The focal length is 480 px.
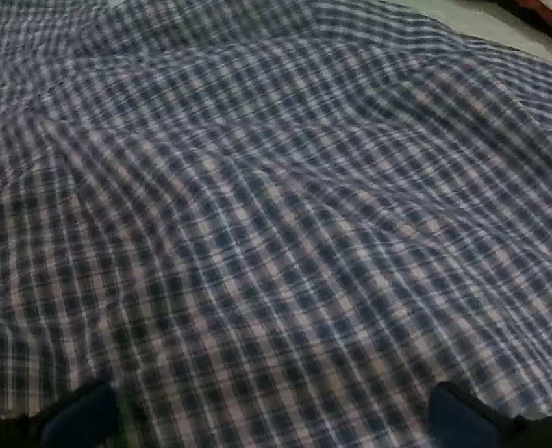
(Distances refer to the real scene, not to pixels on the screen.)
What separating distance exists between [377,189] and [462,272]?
0.062 metres

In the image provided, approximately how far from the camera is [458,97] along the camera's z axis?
24.5cm

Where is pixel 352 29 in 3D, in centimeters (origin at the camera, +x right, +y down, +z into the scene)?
(5.5, -14.4, 33.1)

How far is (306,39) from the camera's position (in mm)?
307

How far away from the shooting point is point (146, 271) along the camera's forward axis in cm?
17.7

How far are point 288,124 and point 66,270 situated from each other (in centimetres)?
13.8

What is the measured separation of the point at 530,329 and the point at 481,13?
461 millimetres

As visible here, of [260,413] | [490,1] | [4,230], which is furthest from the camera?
[490,1]

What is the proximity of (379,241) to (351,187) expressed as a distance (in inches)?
1.58

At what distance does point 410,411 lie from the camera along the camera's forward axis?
13.4 cm

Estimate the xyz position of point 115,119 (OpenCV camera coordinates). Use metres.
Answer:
(-0.092, -0.062, 0.263)

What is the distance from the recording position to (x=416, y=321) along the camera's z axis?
0.158m

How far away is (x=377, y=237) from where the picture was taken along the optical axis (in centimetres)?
19.0

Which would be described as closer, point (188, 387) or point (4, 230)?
point (188, 387)

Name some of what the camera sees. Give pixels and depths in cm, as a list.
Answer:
- blue-and-white checked shirt (240, 183): 21.5 cm

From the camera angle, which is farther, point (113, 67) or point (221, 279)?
point (113, 67)

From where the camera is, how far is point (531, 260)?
18.4cm

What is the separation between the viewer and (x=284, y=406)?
137 millimetres
